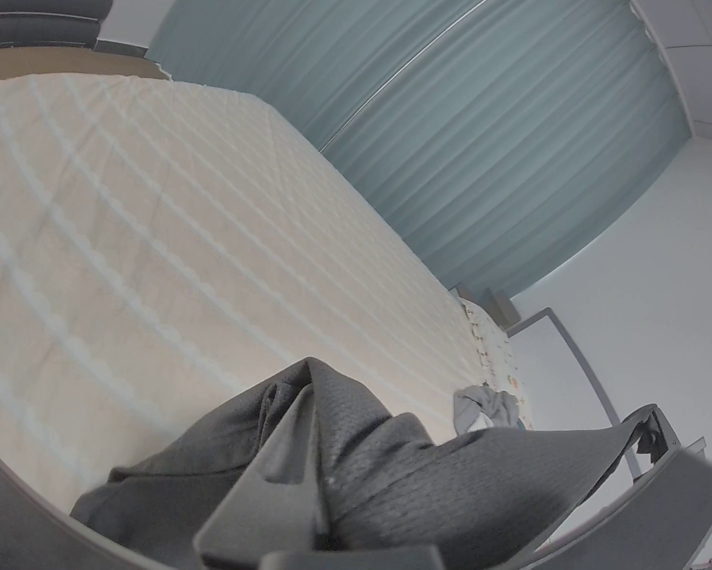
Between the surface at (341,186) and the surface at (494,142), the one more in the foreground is the surface at (341,186).
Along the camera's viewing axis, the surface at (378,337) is 546 mm out.
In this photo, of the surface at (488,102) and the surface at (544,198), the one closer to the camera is the surface at (488,102).
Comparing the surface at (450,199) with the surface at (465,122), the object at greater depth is the surface at (450,199).
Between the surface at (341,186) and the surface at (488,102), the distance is 1024 mm.
